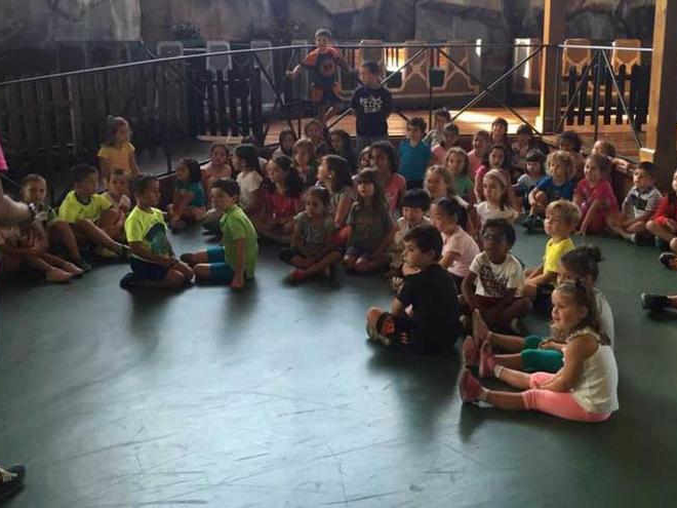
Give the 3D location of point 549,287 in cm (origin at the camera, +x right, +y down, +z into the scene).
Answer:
(119, 19, 474)

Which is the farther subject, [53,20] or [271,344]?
[53,20]

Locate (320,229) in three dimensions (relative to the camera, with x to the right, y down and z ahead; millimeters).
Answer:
(-120, -165, 5659)

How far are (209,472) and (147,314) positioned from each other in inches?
76.8

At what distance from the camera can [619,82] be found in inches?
350

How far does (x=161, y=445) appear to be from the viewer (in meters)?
3.23

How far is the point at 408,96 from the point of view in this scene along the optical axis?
12872 mm

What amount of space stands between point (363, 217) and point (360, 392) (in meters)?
2.15

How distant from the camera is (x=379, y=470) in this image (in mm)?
3013

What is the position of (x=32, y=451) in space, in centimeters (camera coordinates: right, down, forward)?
(-115, 74, 321)

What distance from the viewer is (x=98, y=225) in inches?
242

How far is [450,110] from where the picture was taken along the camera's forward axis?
1284 cm

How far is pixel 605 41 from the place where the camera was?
44.2ft

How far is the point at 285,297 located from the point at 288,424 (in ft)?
5.89

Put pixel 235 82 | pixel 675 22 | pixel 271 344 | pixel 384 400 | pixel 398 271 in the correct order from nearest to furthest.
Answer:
pixel 384 400 → pixel 271 344 → pixel 398 271 → pixel 675 22 → pixel 235 82

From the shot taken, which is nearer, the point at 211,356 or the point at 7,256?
the point at 211,356

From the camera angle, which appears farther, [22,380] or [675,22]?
[675,22]

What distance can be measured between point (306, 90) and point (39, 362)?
8.83 m

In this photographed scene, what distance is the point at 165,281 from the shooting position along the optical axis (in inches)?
209

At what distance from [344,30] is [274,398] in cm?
1201

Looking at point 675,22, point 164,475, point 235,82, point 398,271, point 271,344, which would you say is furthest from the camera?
point 235,82

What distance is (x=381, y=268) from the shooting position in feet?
18.4

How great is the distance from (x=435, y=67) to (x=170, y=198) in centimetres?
666
